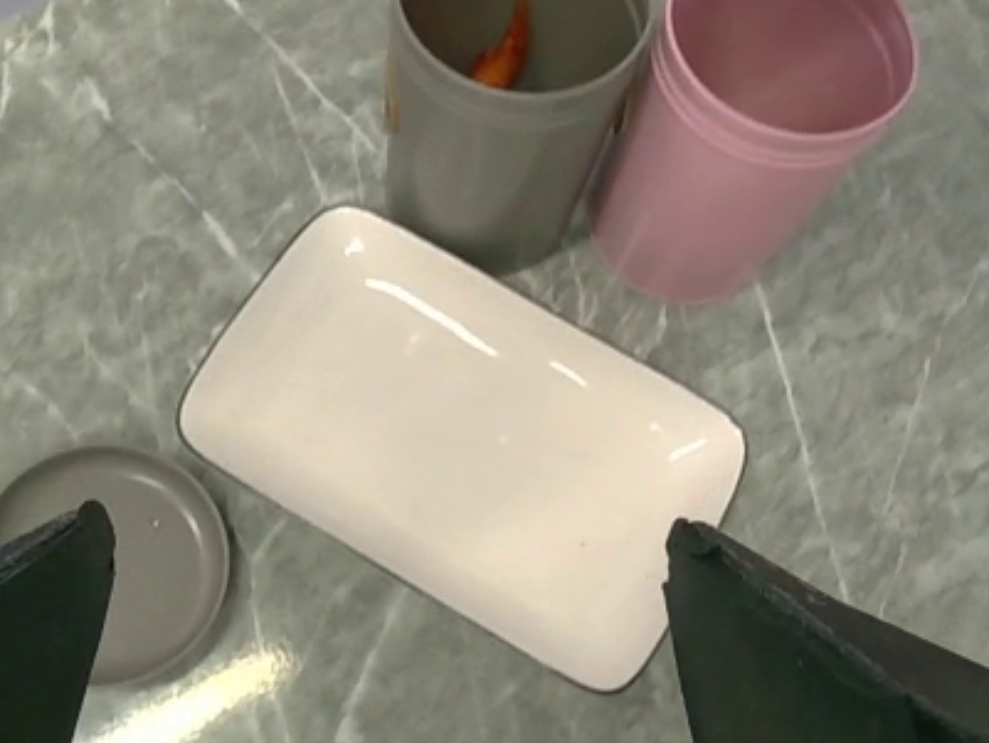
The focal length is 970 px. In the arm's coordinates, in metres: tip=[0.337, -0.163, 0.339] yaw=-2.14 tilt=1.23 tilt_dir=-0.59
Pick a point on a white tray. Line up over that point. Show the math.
White tray: at (492, 452)
Going straight down, the gripper lands at: (365, 694)
Offset right in the picture ≈ 0.058 m
Offset up in the picture ≈ 0.117 m
Picture right, in the arm's axes = (cos(yaw), sin(yaw)) = (cos(-2.14), sin(-2.14)) = (-0.539, -0.842)
Picture up, in the arm's axes = (-sin(yaw), cos(yaw)) = (0.842, -0.539)
Move = offset right * picture right + offset up * picture up = 0.058 * (-0.539, -0.842) + 0.117 * (0.842, -0.539) = (0.067, -0.112) m
Goal = tip + move = (0.337, -0.163) + (0.067, -0.112) = (0.404, -0.275) m
Distance to move = sqrt(0.067^2 + (-0.112)^2) = 0.131 m
Lined up already (within 0.02 m)? 0.131 >= 0.02, so no
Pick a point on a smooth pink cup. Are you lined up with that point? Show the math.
Smooth pink cup: at (783, 58)
Going straight down, the gripper lands at: (365, 694)
Offset right in the picture ≈ 0.187 m
Offset up in the picture ≈ 0.288 m
Picture right, in the arm's axes = (cos(yaw), sin(yaw)) = (cos(-2.14), sin(-2.14)) = (-0.539, -0.842)
Picture up, in the arm's axes = (-sin(yaw), cos(yaw)) = (0.842, -0.539)
Move = offset right * picture right + offset up * picture up = 0.187 * (-0.539, -0.842) + 0.288 * (0.842, -0.539) = (0.142, -0.313) m
Goal = tip + move = (0.337, -0.163) + (0.142, -0.313) = (0.479, -0.476) m
Distance to move = sqrt(0.142^2 + (-0.313)^2) = 0.344 m
Lined up (within 0.02 m)? 0.344 >= 0.02, so no
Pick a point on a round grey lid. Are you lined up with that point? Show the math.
Round grey lid: at (173, 556)
Going straight down, the gripper lands at: (365, 694)
Offset right in the picture ≈ -0.094 m
Offset up in the picture ≈ 0.061 m
Picture right, in the arm's axes = (cos(yaw), sin(yaw)) = (cos(-2.14), sin(-2.14)) = (-0.539, -0.842)
Picture up, in the arm's axes = (-sin(yaw), cos(yaw)) = (0.842, -0.539)
Move = offset right * picture right + offset up * picture up = -0.094 * (-0.539, -0.842) + 0.061 * (0.842, -0.539) = (0.102, 0.046) m
Goal = tip + move = (0.337, -0.163) + (0.102, 0.046) = (0.439, -0.117) m
Distance to move = sqrt(0.102^2 + 0.046^2) = 0.112 m
Lined up (within 0.02 m)? 0.112 >= 0.02, so no
